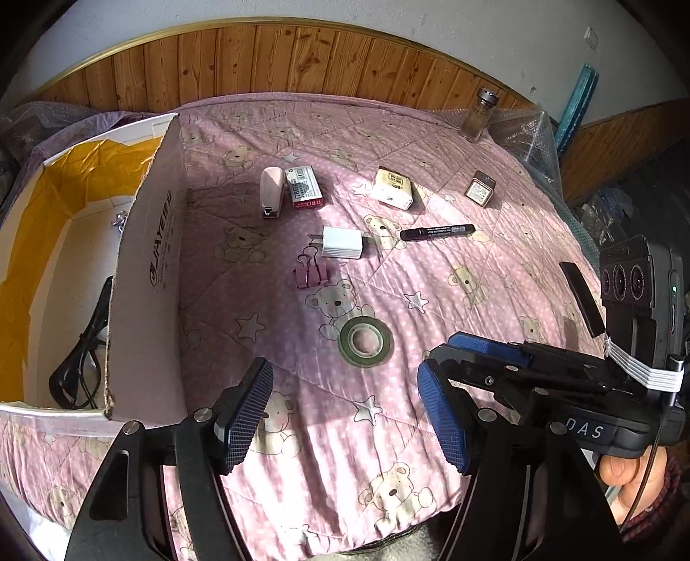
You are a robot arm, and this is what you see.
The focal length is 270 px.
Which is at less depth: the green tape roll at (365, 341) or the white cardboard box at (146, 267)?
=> white cardboard box
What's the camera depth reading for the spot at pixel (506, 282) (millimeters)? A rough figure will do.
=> 344
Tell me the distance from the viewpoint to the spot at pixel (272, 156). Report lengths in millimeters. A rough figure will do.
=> 359
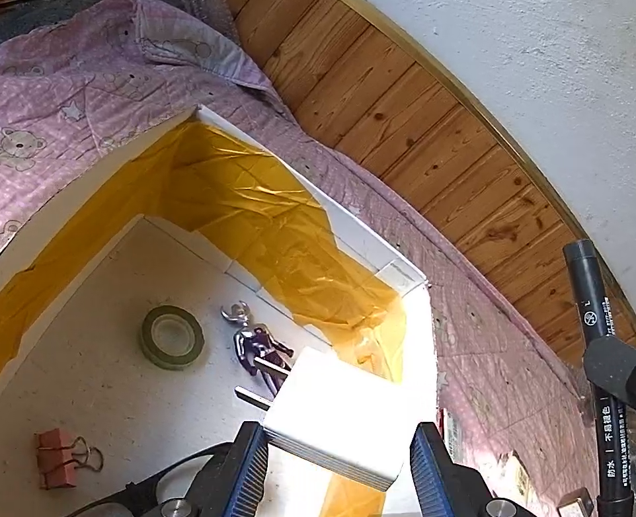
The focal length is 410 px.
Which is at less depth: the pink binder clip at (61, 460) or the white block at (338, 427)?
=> white block
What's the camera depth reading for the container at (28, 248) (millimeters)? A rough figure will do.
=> 148
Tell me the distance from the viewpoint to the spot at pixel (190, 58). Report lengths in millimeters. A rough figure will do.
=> 541
